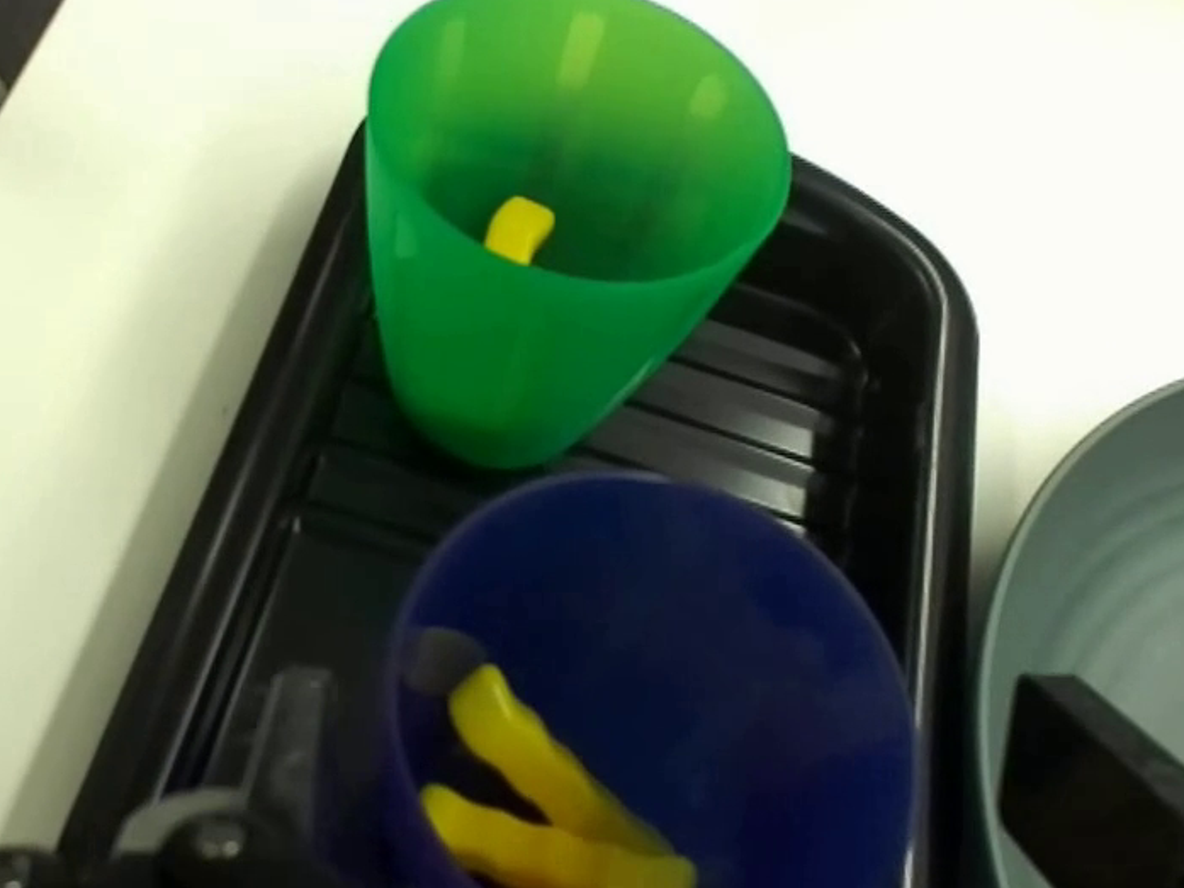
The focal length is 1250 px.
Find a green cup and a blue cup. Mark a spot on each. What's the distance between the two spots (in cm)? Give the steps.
Green cup: pixel (488, 364), depth ≈ 23.3 cm
Blue cup: pixel (726, 671), depth ≈ 21.1 cm
Offset in the image plane ≈ 6.8 cm
Depth offset = 23.3 - 21.1 = 2.2 cm
Total distance = √(offset in the image plane² + depth offset²) = √(6.8² + 2.2²) = 7.1 cm
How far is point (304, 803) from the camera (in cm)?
12.5
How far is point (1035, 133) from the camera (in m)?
0.37
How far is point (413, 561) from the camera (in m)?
0.27
